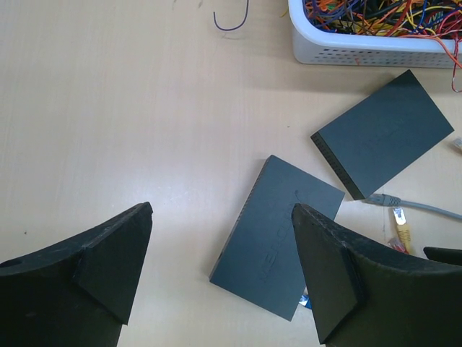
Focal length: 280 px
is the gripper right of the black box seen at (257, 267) No.
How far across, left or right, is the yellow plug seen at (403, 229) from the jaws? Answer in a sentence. The lateral offset of the yellow plug seen at (403, 229) from the gripper fingertips is 21.8 cm to the right.
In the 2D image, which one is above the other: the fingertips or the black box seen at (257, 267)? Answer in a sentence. The fingertips appear above the black box seen at (257, 267) in the 2D image.
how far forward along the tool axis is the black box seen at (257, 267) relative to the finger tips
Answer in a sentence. The fingertips would draw level with the black box seen at (257, 267) after a forward move of 3.6 cm.
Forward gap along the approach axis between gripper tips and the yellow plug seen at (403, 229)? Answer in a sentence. The forward distance from the fingertips along the gripper's axis to the yellow plug seen at (403, 229) is 8.7 cm.
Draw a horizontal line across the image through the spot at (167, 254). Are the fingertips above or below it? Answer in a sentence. The fingertips appear above the spot at (167, 254) in the image.
